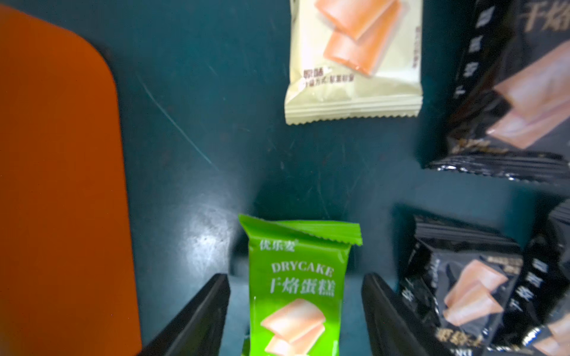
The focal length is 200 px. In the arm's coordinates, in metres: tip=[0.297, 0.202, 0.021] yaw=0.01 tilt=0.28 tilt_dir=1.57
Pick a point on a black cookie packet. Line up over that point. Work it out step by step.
Black cookie packet: at (458, 282)
Spot straight below the gripper: (298, 290)
Error right in the image ≈ 0.071 m
Error up in the image ≈ 0.006 m
Image right, in the arm's axes = (cos(yaw), sin(yaw)) = (cos(0.01), sin(0.01)) = (1.000, 0.010)
Image up, in the arm's axes = (-sin(yaw), cos(yaw)) = (-0.010, 1.000)
Move = error right * image right + error up * image up = 0.071 * (1.000, 0.010) + 0.006 * (-0.010, 1.000) = (0.071, 0.007) m
Target = tip + move = (0.297, 0.202) + (0.071, 0.007) = (0.368, 0.209) m
Length of the move = sqrt(0.071^2 + 0.007^2) = 0.071 m
Lined up to begin with (within 0.02 m)? 0.071 >= 0.02, so no
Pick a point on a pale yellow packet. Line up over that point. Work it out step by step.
Pale yellow packet: at (353, 78)
Spot straight below the gripper: (298, 290)
Error right in the image ≈ 0.019 m
Error up in the image ≈ 0.087 m
Image right, in the arm's axes = (cos(yaw), sin(yaw)) = (cos(0.01), sin(0.01)) = (1.000, 0.010)
Image up, in the arm's axes = (-sin(yaw), cos(yaw)) = (-0.010, 1.000)
Move = error right * image right + error up * image up = 0.019 * (1.000, 0.010) + 0.087 * (-0.010, 1.000) = (0.018, 0.087) m
Target = tip + move = (0.297, 0.202) + (0.018, 0.087) = (0.315, 0.289) m
Length of the move = sqrt(0.018^2 + 0.087^2) = 0.089 m
Lined up to begin with (within 0.02 m)? 0.089 >= 0.02, so no
